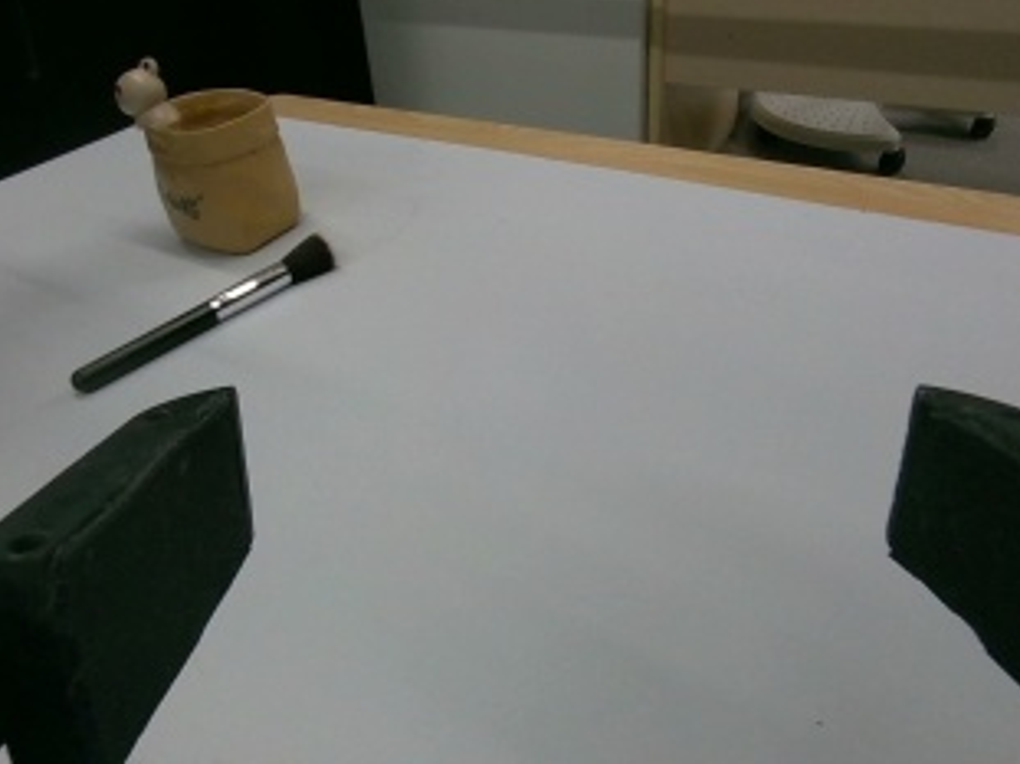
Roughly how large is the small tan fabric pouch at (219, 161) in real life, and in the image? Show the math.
Actual size ≈ 10.3 cm
Edge pixels: (198, 93), (247, 250)
Size in the image = √((247 − 198)² + (250 − 93)²) = 164 px
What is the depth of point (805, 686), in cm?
19.7
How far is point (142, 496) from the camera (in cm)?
6.8
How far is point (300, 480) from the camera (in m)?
0.277
